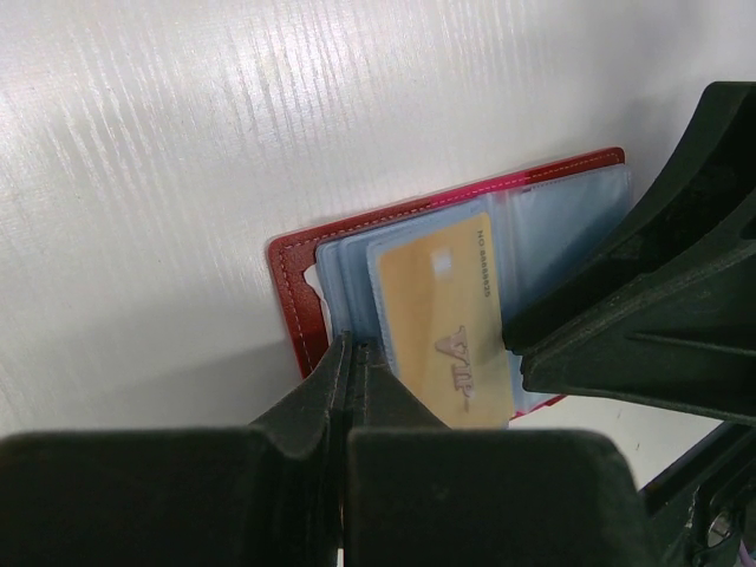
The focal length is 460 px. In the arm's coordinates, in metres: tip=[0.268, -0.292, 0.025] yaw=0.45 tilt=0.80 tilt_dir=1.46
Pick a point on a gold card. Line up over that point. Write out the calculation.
Gold card: at (440, 282)
Spot straight below the gripper: (346, 337)
Offset right in the picture: about 0.028 m
Offset up in the picture: about 0.019 m
Picture right, in the arm's axes = (cos(yaw), sin(yaw)) = (cos(0.45), sin(0.45)) = (0.900, 0.435)
Picture up, in the arm's axes = (-sin(yaw), cos(yaw)) = (-0.435, 0.900)
Move = offset right * picture right + offset up * picture up = 0.028 * (0.900, 0.435) + 0.019 * (-0.435, 0.900) = (0.017, 0.029) m
New position = tip + move = (0.268, -0.292) + (0.017, 0.029) = (0.285, -0.263) m
Length of the move = sqrt(0.017^2 + 0.029^2) = 0.034 m
Lined up already (within 0.02 m)? 0.034 >= 0.02, so no
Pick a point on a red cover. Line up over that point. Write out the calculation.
Red cover: at (292, 251)
Spot straight below the gripper: (346, 337)
Offset right in the picture: about -0.018 m
Offset up in the picture: about 0.031 m
Picture right, in the arm's axes = (cos(yaw), sin(yaw)) = (cos(0.45), sin(0.45)) = (0.900, 0.435)
Picture up, in the arm's axes = (-sin(yaw), cos(yaw)) = (-0.435, 0.900)
Move = offset right * picture right + offset up * picture up = -0.018 * (0.900, 0.435) + 0.031 * (-0.435, 0.900) = (-0.030, 0.020) m
New position = tip + move = (0.268, -0.292) + (-0.030, 0.020) = (0.238, -0.272) m
Length of the move = sqrt((-0.030)^2 + 0.020^2) = 0.036 m
Lined up already (within 0.02 m)? 0.036 >= 0.02, so no
